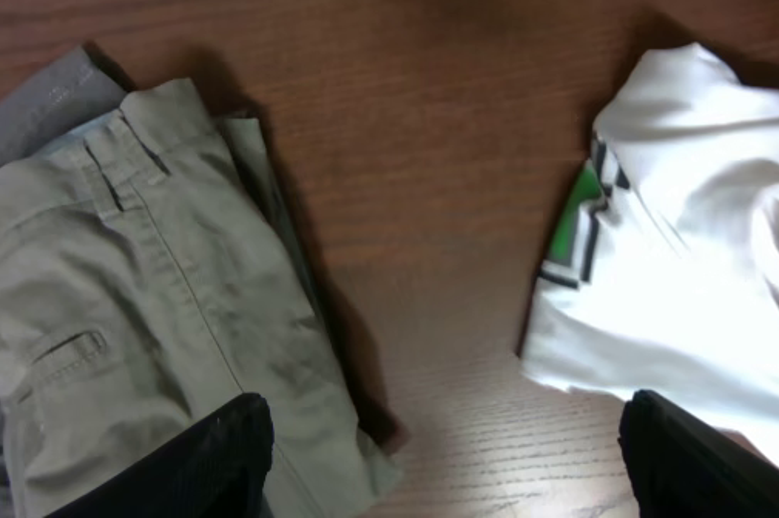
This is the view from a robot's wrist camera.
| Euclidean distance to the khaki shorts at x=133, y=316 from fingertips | 0.243 m |
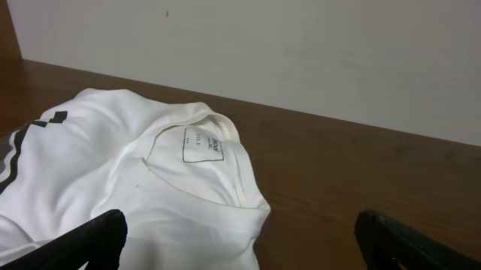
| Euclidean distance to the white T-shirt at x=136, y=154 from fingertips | 0.174 m |
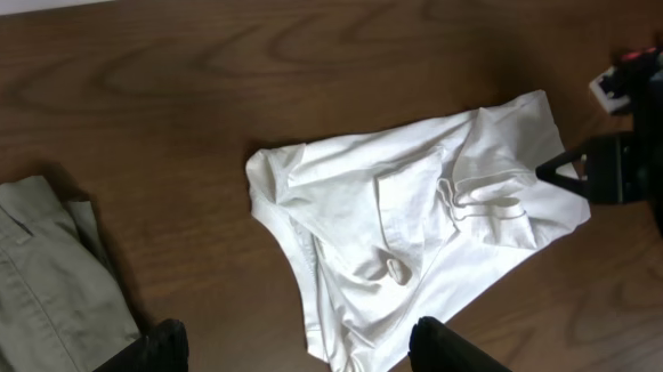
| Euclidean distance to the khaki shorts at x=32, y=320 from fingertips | 0.262 m |
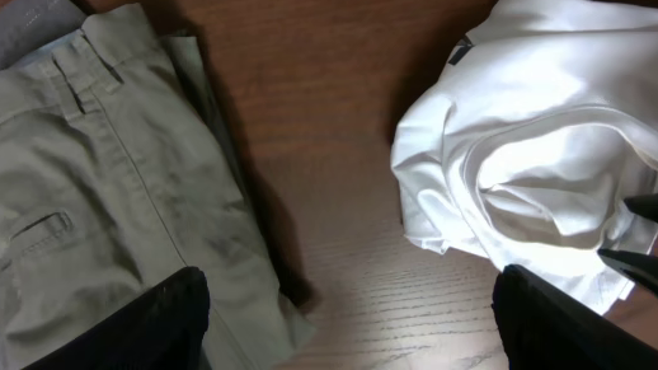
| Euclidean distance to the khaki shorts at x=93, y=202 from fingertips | 0.243 m |
